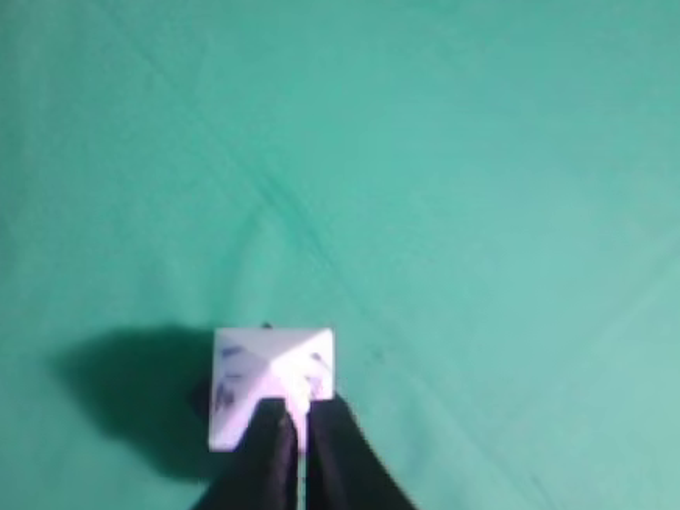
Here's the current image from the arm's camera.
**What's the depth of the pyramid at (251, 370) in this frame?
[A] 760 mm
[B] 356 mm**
[B] 356 mm

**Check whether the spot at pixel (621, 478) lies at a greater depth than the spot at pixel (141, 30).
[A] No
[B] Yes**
[A] No

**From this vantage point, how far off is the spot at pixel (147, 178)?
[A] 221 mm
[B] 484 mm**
[B] 484 mm

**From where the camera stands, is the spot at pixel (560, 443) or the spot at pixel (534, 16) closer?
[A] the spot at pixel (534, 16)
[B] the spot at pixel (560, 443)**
[B] the spot at pixel (560, 443)

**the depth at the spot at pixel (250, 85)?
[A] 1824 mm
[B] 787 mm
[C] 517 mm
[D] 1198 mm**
[C] 517 mm

